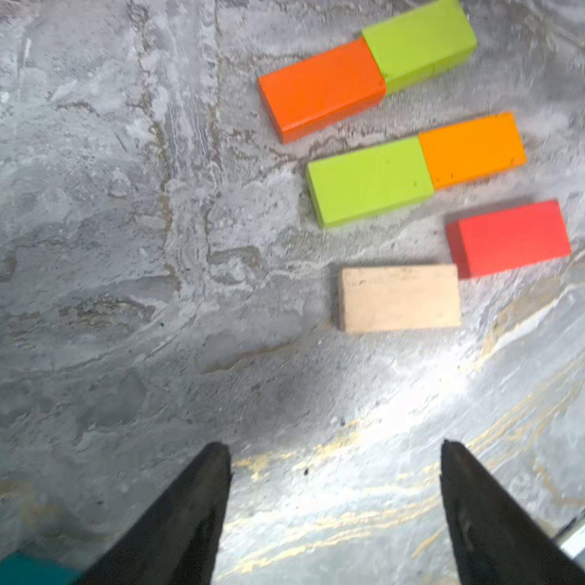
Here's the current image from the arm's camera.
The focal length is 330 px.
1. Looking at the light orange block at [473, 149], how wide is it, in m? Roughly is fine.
0.03 m
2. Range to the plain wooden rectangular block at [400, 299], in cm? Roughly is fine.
16 cm
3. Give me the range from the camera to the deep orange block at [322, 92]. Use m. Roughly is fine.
0.17 m
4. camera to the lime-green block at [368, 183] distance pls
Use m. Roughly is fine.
0.16 m
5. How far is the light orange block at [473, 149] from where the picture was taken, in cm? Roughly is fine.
17 cm
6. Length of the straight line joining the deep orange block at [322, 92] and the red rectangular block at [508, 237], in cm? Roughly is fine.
12 cm
